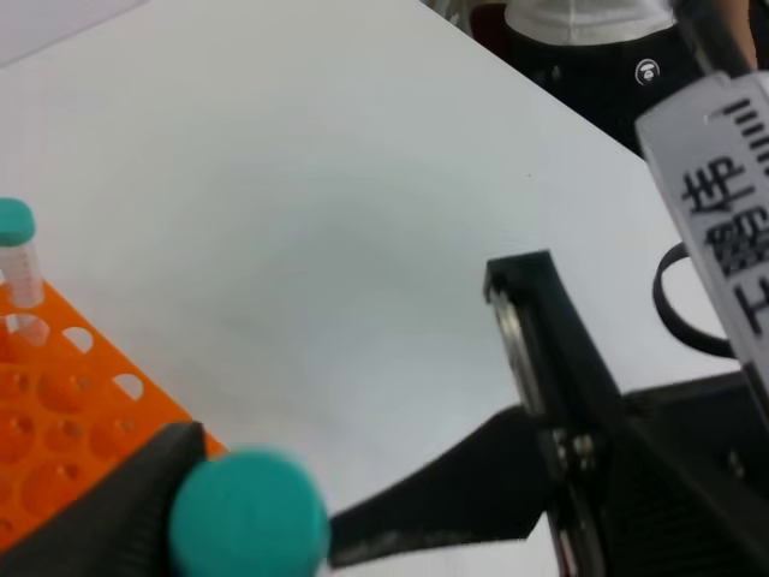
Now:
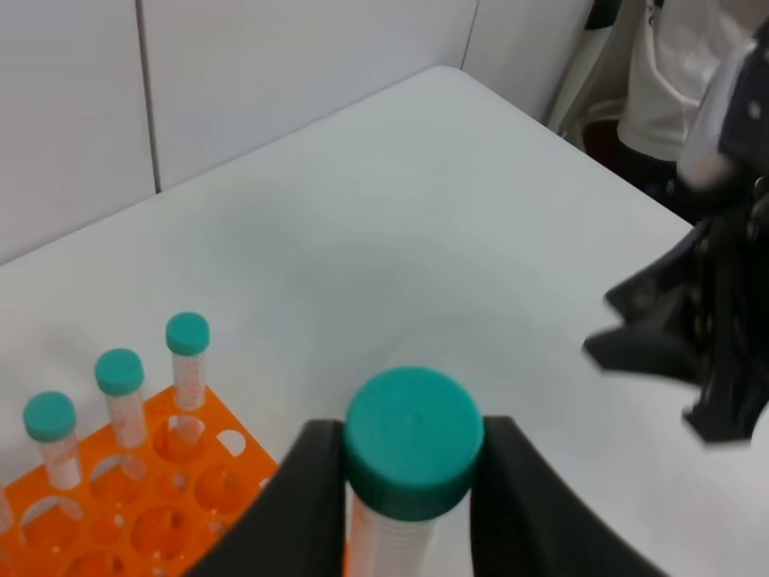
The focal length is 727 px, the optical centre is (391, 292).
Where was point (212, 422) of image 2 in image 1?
[54, 320]
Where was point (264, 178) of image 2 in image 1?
[114, 56]
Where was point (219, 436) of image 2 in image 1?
[64, 334]
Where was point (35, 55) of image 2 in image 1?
out of view
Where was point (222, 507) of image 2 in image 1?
[72, 407]
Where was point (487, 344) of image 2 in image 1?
[362, 231]
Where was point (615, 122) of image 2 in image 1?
[502, 5]
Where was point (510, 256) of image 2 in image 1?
[386, 141]
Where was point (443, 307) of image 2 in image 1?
[317, 194]
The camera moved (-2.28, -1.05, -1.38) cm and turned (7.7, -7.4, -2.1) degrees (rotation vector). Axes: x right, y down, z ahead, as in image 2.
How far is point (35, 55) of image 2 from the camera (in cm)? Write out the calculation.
In image 1: out of view, so can't triangulate
Depth ~ 40.5 cm
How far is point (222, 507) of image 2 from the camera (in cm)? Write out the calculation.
In image 1: (72, 407)
Lens distortion: small
Corrected for the turn = (72, 407) rotated by (-7.7, 7.4, 2.1) degrees = (166, 492)
Shift in x = 166 - 222 = -56 px
Pixels from centre = 166 - 391 = -225 px
Depth = (focal length * move right - pixels from centre * move ahead) / shift = (727 * (-2.28) - (-225) * (-1.38)) / (-56) = (-1657.56 - 310.5) / (-56) = -1968.06 / (-56) = 35.1 cm
